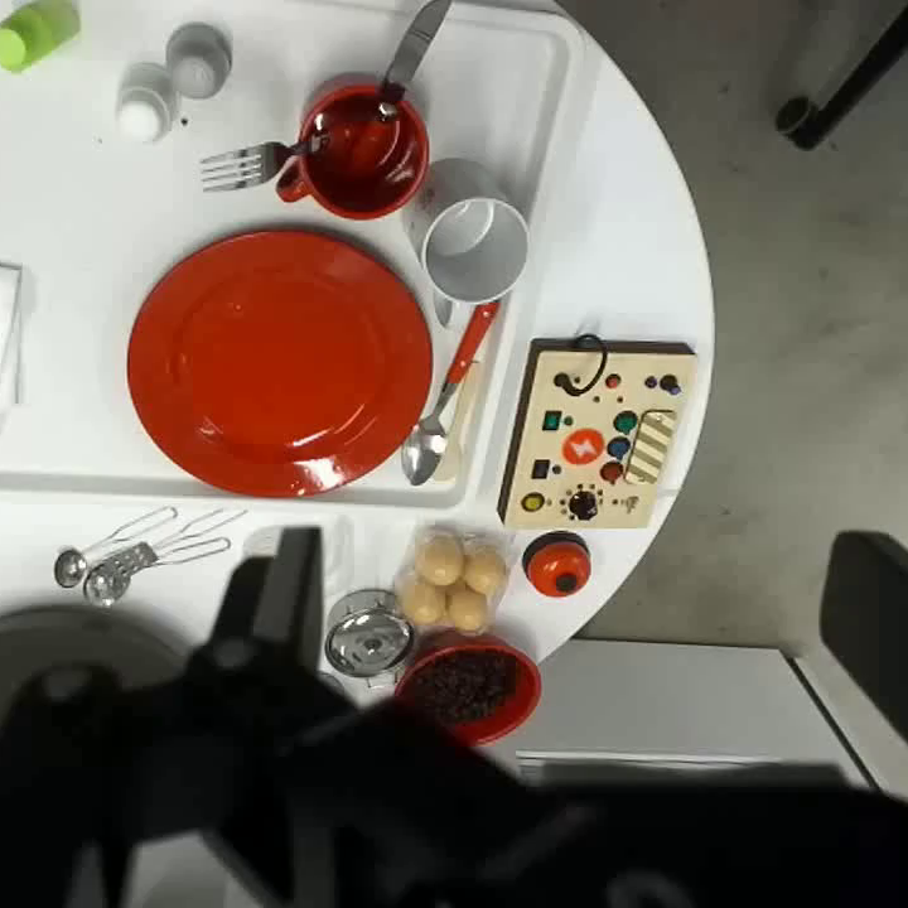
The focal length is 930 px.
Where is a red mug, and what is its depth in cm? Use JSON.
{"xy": [363, 174], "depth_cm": 67.7}
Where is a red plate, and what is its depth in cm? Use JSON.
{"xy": [279, 361], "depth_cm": 78.4}
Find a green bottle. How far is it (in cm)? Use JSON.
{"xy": [27, 35], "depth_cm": 53.5}
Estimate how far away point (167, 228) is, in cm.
71.7
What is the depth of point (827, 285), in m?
1.67
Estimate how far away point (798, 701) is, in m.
2.08
